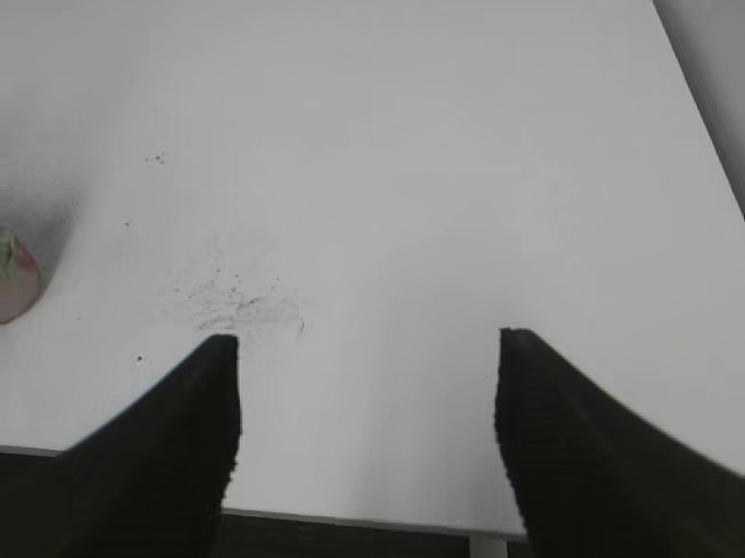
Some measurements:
The straight-line distance between the gripper tips and the bottle located at x=13, y=280 is 360mm.
